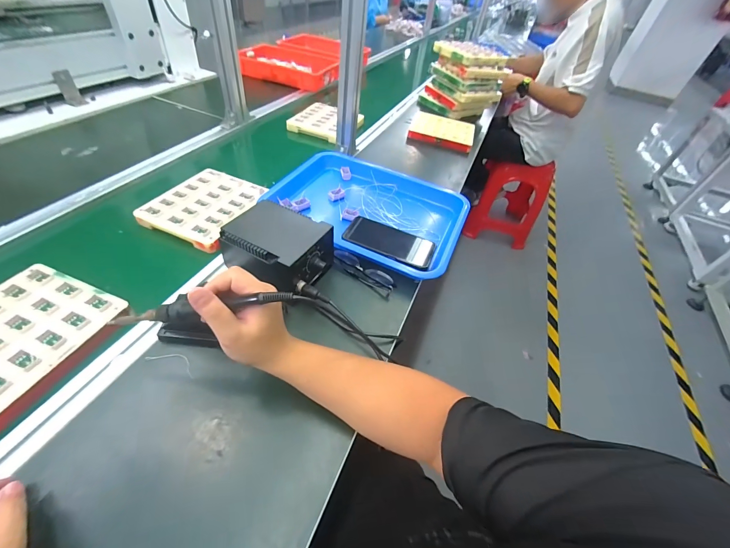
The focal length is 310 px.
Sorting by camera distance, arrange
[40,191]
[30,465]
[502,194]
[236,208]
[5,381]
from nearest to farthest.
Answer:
[30,465] < [5,381] < [236,208] < [40,191] < [502,194]

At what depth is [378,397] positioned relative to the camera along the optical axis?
36.3 cm

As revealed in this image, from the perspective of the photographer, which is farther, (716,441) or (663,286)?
(663,286)

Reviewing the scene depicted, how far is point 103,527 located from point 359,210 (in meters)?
0.575

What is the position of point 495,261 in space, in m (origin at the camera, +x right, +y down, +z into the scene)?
(0.710, -0.066, 1.699)

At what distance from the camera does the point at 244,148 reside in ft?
3.100

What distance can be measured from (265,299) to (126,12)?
105.2 cm

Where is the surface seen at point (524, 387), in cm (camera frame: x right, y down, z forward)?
(68.0, 47.9, 132.9)

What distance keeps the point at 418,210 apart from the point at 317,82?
765 mm

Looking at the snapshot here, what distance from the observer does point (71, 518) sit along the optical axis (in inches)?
12.03

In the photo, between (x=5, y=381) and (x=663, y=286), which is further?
(x=663, y=286)

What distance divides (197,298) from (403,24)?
234.8 cm

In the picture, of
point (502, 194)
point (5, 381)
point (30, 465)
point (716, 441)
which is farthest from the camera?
point (502, 194)

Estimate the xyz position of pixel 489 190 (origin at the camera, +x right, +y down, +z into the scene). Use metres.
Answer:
(0.687, -0.464, 1.731)

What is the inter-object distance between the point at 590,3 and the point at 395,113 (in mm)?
748

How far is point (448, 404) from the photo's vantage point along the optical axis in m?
0.363

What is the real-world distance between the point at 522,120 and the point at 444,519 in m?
1.512

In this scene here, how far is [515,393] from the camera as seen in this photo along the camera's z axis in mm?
1343

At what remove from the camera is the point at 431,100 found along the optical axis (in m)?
1.160

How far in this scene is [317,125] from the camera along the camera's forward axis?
0.918m

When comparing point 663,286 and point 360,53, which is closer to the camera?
point 360,53

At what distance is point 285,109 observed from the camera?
99.4 cm

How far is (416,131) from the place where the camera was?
94.5cm
